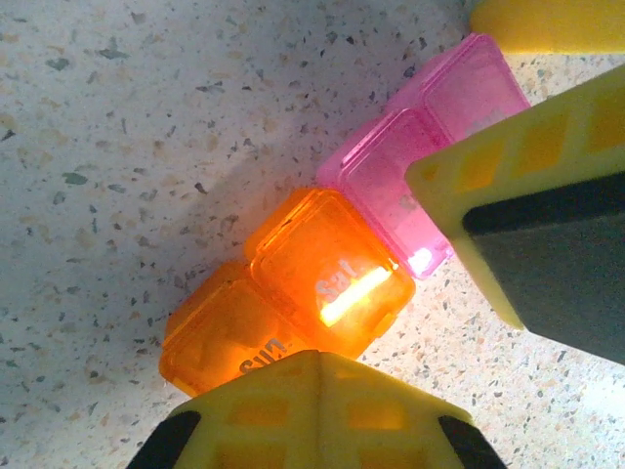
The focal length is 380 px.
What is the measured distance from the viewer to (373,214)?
9.4cm

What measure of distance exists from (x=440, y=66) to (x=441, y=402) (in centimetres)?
7.9

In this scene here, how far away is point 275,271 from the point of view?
8.9 centimetres

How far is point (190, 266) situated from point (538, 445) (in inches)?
6.35

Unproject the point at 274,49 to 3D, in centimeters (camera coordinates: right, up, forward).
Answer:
(-1.0, 5.0, 10.2)

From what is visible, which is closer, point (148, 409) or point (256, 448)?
point (256, 448)

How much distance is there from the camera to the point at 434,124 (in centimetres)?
9.6

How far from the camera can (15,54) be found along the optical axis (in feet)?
0.278

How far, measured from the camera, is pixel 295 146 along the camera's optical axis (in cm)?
10.8

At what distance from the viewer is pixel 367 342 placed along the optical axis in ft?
0.323

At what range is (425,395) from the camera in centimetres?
7.0

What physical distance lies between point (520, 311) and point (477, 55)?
0.066 meters

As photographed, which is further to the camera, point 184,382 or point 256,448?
point 184,382

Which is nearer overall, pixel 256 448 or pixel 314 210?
pixel 256 448

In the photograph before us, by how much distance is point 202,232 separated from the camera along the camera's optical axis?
10.3cm

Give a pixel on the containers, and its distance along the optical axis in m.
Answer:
(332, 278), 0.093 m

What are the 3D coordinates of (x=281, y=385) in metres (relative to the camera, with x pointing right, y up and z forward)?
(-0.006, -0.029, 0.072)

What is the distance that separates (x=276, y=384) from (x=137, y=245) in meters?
0.053
